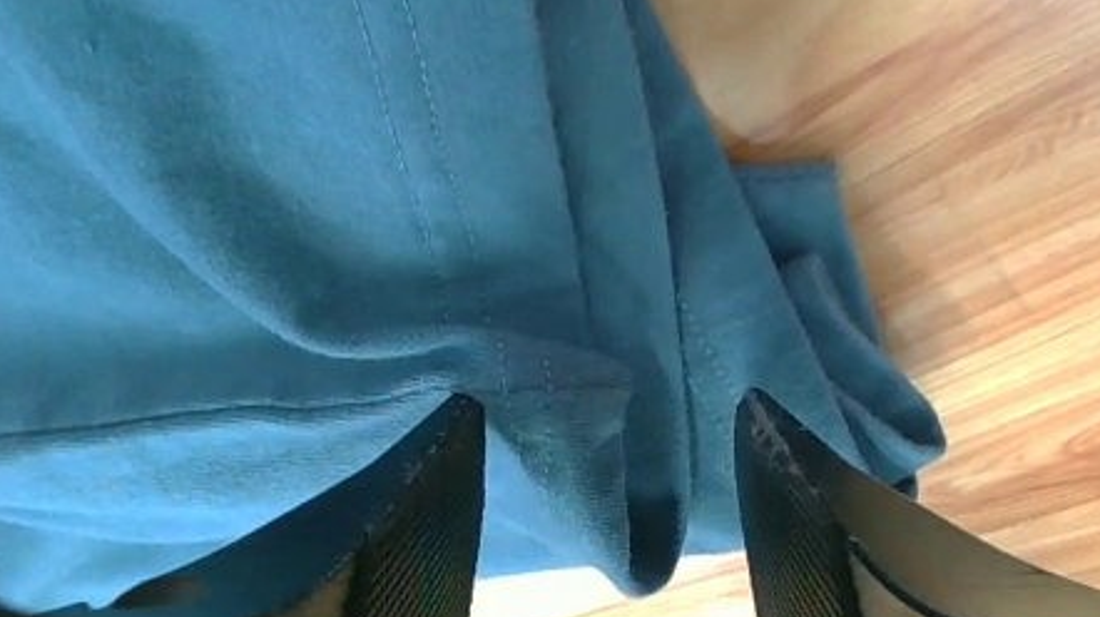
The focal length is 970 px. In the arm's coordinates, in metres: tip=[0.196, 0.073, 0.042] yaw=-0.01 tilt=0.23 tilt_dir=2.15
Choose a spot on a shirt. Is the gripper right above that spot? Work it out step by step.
Shirt: pixel (284, 70)
Where the gripper would land: (619, 380)
Offset right in the picture ≈ -0.047 m
Offset up in the picture ≈ 0.049 m
Picture right, in the arm's axes = (cos(yaw), sin(yaw)) = (cos(-0.01), sin(-0.01)) = (1.000, -0.010)
Picture up, in the arm's axes = (-sin(yaw), cos(yaw)) = (0.010, 1.000)
Move = offset right * picture right + offset up * picture up = -0.047 * (1.000, -0.010) + 0.049 * (0.010, 1.000) = (-0.047, 0.049) m
New position = tip + move = (0.196, 0.073) + (-0.047, 0.049) = (0.149, 0.122) m
Length of the move = sqrt((-0.047)^2 + 0.049^2) = 0.068 m
Lined up (within 0.02 m)? 0.068 >= 0.02, so no
